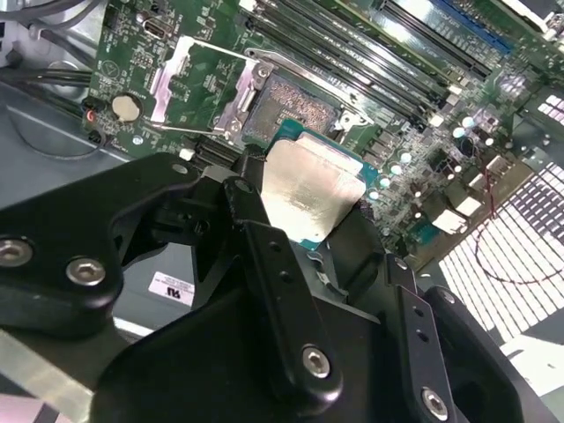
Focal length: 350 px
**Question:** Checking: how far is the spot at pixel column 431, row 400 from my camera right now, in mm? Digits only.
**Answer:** 66

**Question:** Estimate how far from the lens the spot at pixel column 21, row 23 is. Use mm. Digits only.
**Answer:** 242

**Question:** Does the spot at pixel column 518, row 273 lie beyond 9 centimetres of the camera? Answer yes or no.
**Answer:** yes

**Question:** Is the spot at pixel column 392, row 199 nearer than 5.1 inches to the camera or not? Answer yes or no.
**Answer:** no

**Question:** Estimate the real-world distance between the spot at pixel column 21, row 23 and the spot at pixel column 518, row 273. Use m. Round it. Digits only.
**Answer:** 0.38

